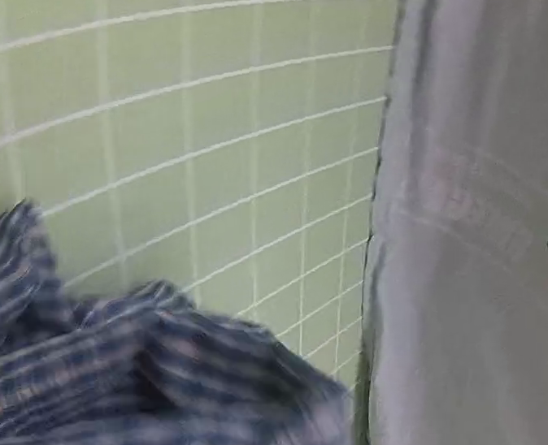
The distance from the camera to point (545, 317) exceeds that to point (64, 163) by 7.6 inches.
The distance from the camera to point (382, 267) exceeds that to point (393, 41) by 3.3 inches.
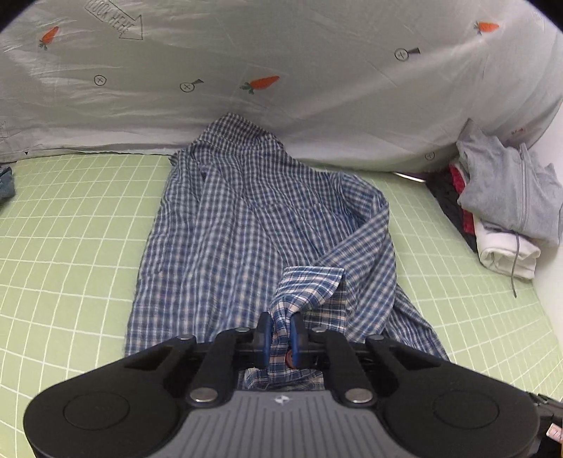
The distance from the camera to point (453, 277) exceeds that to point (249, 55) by 2.4 inches.
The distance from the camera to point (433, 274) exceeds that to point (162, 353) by 12.4 inches.
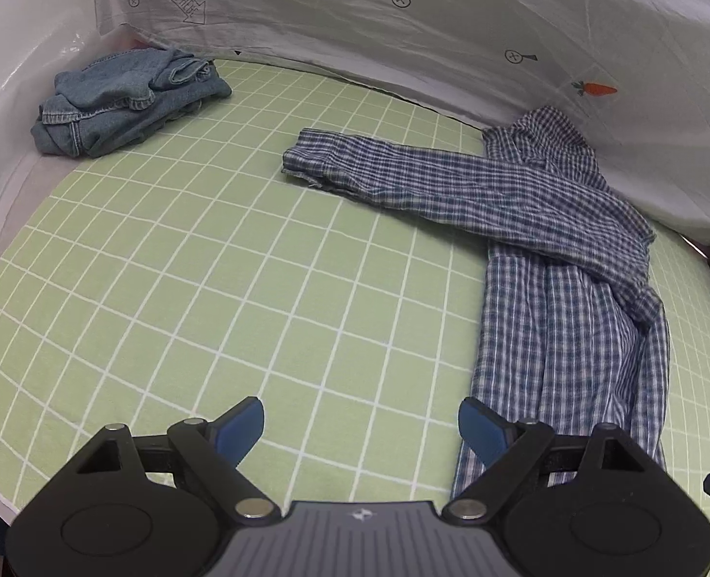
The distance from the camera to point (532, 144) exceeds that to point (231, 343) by 8.8 inches.
